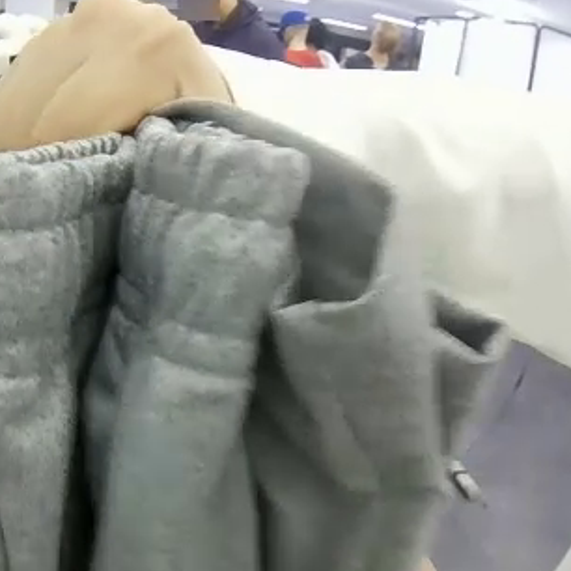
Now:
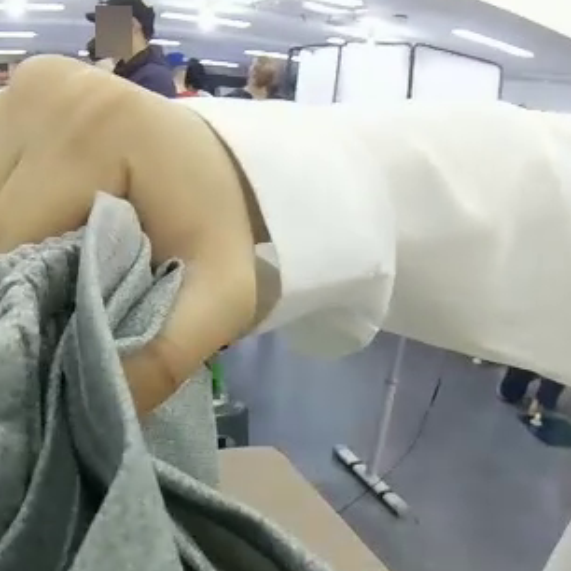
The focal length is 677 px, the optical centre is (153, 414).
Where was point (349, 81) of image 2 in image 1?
[472, 56]
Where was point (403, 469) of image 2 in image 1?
[478, 451]
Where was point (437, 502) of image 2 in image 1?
[509, 490]
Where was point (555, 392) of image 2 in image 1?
out of view
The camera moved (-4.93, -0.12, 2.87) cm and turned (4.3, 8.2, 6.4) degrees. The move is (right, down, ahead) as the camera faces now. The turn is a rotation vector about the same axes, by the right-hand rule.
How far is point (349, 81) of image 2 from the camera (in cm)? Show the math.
In image 1: (472, 56)
Lens distortion: too large to triangulate
Estimated depth ≈ 514.3 cm
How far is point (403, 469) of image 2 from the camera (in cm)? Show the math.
In image 1: (478, 451)
Lens distortion: too large to triangulate
Estimated depth ≈ 262.0 cm
